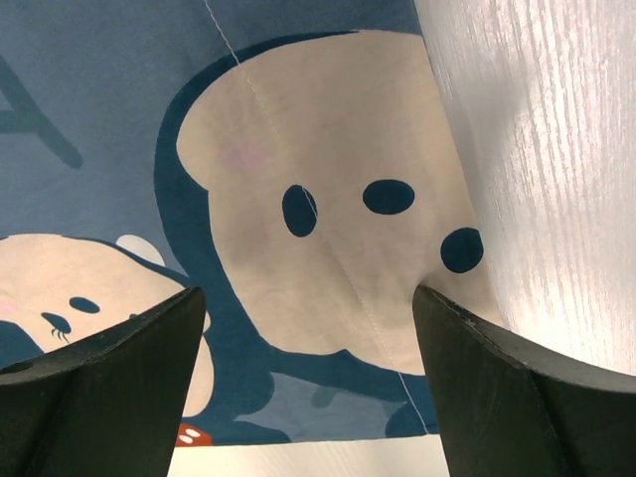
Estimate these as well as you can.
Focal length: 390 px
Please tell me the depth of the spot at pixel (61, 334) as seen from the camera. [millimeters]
214
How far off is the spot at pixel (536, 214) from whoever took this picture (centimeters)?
11.9
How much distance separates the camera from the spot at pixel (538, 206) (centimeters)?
11.7
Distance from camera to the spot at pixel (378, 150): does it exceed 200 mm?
No.
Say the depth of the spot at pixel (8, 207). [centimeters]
16.8
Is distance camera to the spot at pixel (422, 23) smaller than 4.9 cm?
No.
